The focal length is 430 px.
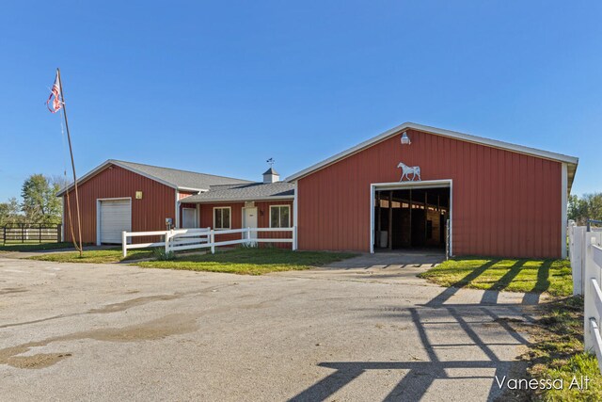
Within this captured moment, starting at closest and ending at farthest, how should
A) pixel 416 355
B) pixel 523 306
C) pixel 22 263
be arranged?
pixel 416 355, pixel 523 306, pixel 22 263

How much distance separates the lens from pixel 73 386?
3.43 metres

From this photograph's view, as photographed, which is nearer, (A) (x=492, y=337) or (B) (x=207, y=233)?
(A) (x=492, y=337)

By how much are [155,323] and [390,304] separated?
337 centimetres

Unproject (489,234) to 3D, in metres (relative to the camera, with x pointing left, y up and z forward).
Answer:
(-5.83, -1.05, 13.18)

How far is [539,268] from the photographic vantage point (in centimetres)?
1009

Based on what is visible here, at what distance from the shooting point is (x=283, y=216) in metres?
18.8

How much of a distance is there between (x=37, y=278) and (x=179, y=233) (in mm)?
6633

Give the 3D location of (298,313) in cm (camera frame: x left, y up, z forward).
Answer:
(3, -156, 595)

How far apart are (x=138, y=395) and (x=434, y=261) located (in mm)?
10625

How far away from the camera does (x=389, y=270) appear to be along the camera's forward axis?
10.6 m

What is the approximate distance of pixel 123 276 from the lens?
33.7 feet

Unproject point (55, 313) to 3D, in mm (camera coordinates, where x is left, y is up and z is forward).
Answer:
(3549, -1621, 6172)

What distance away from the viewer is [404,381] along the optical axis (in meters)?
3.45

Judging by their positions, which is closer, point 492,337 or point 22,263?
point 492,337

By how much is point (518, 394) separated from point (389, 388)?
0.93 metres

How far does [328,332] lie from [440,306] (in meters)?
2.18

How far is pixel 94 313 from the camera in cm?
614

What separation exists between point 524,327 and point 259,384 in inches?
133

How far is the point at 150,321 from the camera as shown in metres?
5.57

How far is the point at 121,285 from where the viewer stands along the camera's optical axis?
8.75 m

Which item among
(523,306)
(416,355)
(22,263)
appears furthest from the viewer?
(22,263)

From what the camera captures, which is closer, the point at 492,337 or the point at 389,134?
the point at 492,337
